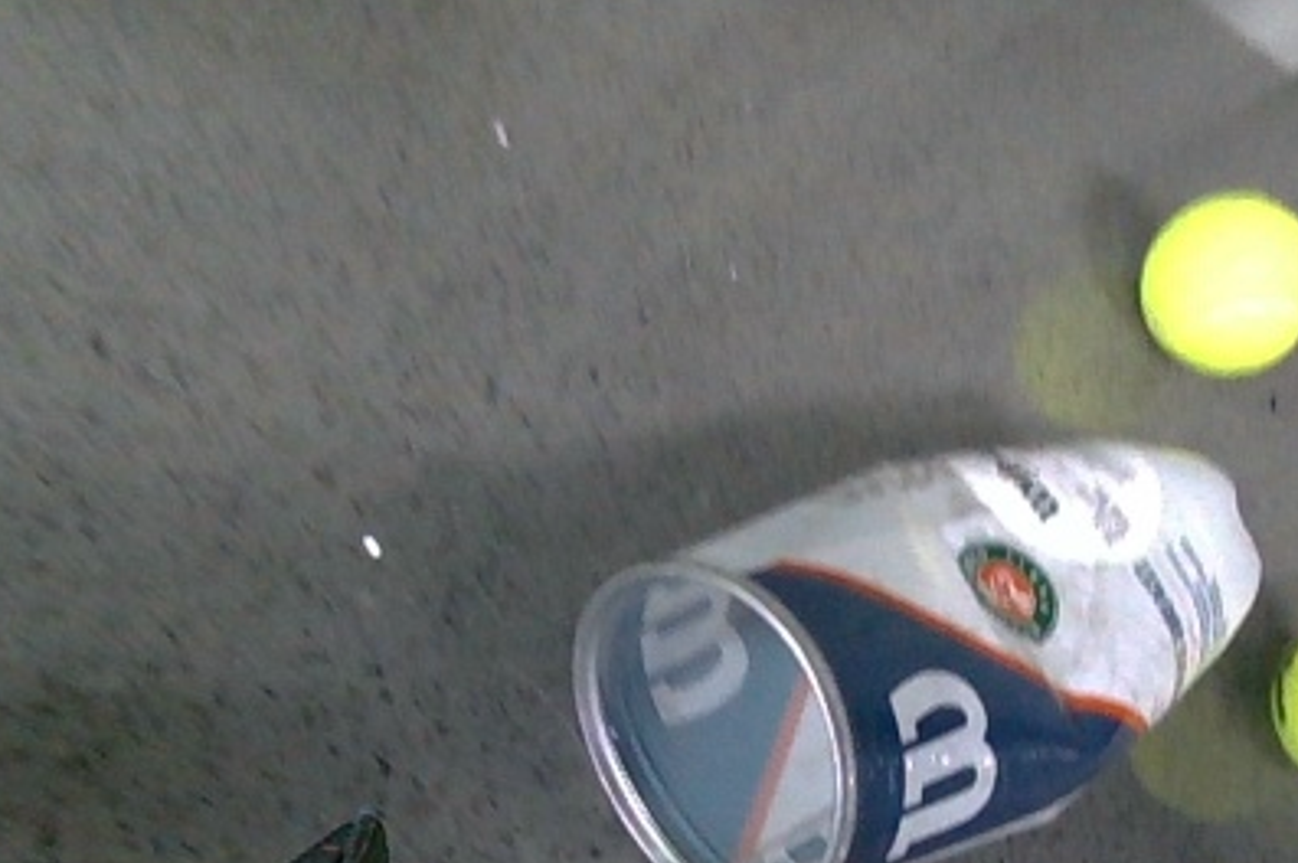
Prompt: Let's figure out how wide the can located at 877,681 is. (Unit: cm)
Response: 9

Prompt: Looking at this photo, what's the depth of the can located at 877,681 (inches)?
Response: 10

